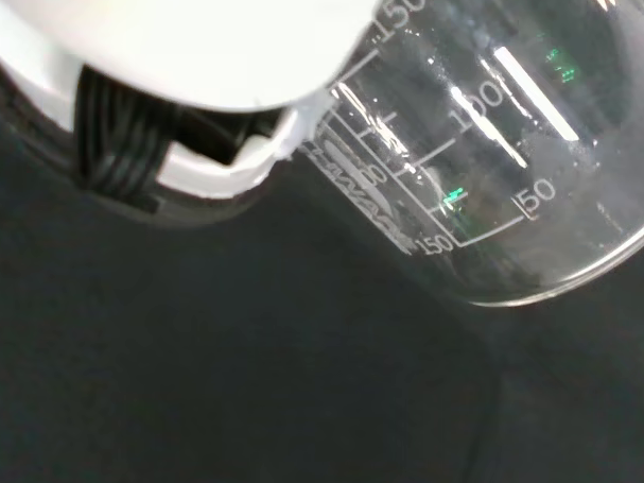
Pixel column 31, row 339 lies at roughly 22 centimeters from the camera.
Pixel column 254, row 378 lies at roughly 26 centimeters from the camera.
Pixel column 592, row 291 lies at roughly 37 centimeters from the camera.
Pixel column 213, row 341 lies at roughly 25 centimeters from the camera.
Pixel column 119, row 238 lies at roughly 24 centimeters from the camera.
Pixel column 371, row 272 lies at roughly 29 centimeters from the camera.
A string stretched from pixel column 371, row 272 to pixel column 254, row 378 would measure 7 centimeters.
